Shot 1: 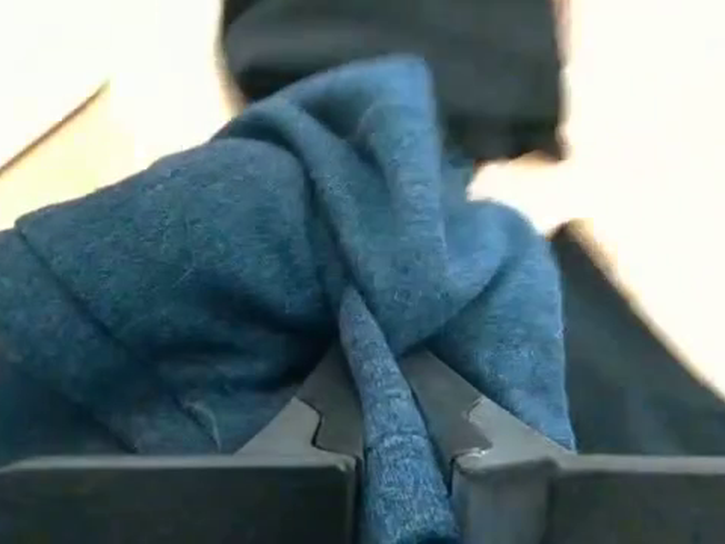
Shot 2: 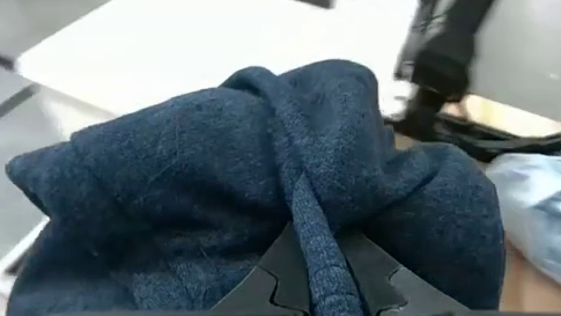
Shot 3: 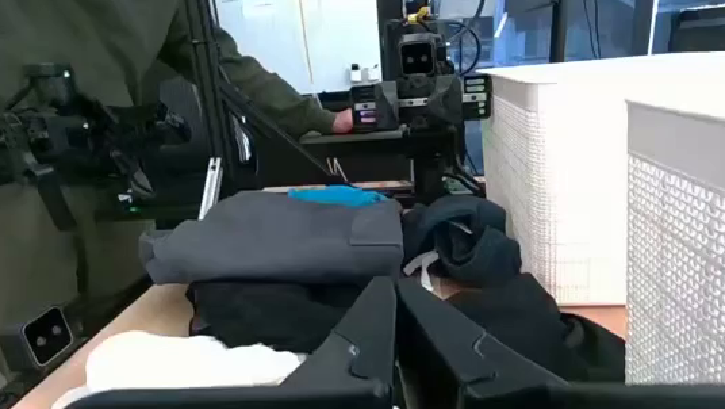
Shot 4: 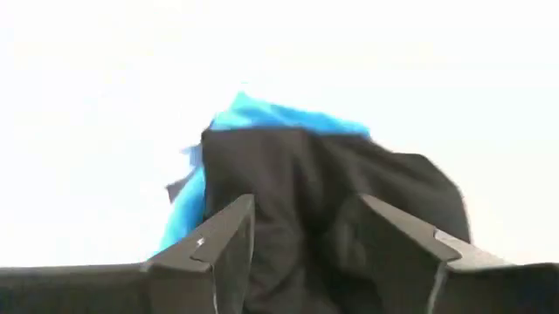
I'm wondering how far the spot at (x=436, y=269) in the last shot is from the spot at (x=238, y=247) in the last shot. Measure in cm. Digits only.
4.9
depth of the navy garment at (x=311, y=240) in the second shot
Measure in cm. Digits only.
8.0
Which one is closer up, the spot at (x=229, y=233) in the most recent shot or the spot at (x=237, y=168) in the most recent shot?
spot at (x=229, y=233) in the most recent shot
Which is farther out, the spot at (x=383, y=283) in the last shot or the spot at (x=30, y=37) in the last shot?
spot at (x=30, y=37) in the last shot
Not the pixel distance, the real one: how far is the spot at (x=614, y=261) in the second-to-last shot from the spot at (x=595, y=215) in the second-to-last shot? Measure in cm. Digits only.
5.1
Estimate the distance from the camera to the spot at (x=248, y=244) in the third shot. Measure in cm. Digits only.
45.0
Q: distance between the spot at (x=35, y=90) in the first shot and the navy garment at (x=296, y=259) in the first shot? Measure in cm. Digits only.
17.7
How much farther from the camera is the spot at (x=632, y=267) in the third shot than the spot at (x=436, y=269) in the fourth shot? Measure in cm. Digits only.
14.7
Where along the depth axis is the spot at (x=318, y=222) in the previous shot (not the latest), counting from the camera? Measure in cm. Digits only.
46.4
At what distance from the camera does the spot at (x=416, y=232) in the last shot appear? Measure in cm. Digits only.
7.4
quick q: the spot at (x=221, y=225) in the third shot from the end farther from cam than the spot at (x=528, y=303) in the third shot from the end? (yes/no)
no
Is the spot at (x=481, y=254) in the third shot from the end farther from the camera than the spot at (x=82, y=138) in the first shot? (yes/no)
no
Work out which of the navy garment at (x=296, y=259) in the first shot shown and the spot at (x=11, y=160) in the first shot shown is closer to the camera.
navy garment at (x=296, y=259) in the first shot shown
